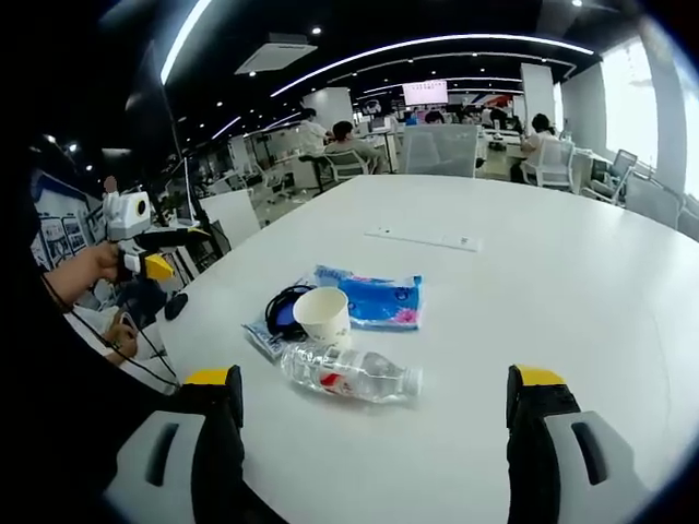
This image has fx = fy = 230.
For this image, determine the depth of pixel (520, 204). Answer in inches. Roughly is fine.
28 in
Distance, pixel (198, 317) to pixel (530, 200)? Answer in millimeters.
1192 mm
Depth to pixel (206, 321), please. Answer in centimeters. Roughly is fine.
42 cm
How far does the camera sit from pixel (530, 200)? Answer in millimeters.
747 mm
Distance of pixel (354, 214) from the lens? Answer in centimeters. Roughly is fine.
77 cm
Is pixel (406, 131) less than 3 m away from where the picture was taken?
yes
